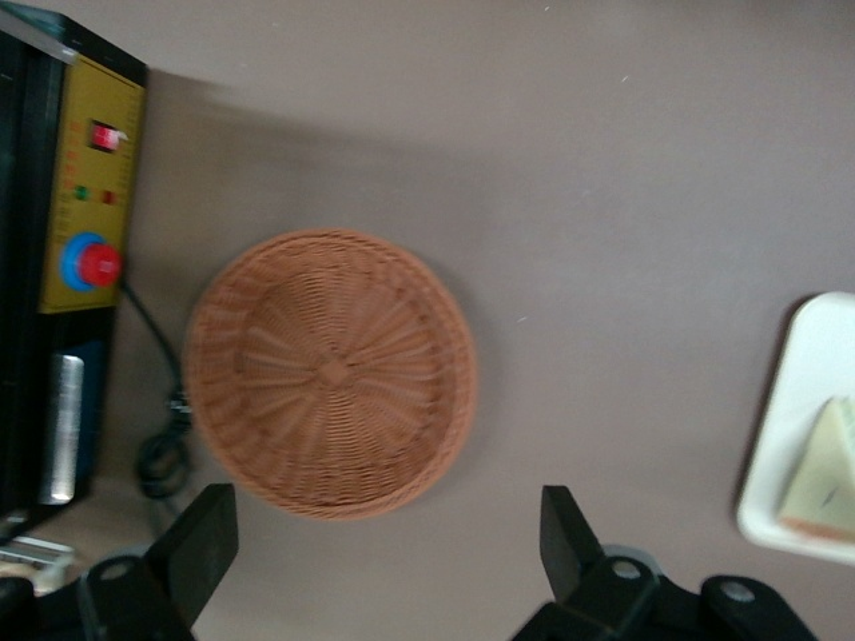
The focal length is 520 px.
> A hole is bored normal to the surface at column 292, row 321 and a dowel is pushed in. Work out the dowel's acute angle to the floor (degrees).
Approximately 89°.
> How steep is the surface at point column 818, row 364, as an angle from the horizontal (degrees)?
Approximately 1°.
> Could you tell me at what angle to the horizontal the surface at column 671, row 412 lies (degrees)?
Approximately 0°.
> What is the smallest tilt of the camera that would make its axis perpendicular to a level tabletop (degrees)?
Approximately 8°.
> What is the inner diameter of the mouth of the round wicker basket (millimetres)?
Approximately 274 mm.
